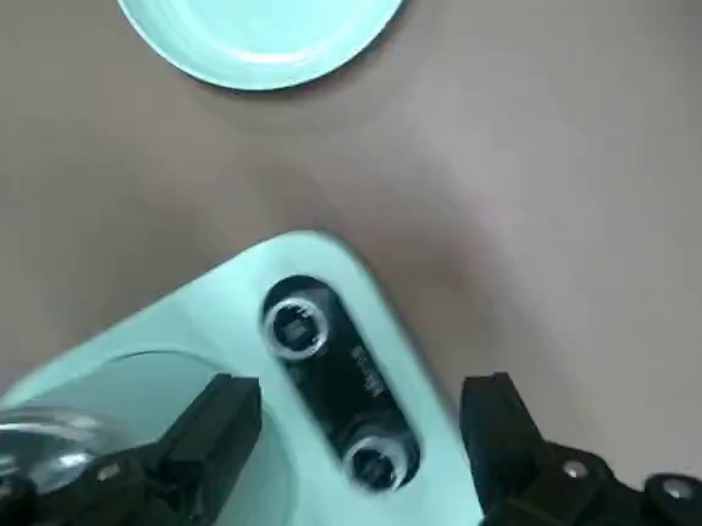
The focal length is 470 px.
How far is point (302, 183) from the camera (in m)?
0.316
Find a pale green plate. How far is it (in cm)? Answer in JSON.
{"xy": [264, 0], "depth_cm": 30.4}
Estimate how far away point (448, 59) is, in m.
0.301
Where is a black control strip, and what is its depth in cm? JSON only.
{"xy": [333, 398], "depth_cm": 26.6}
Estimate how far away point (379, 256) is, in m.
0.315
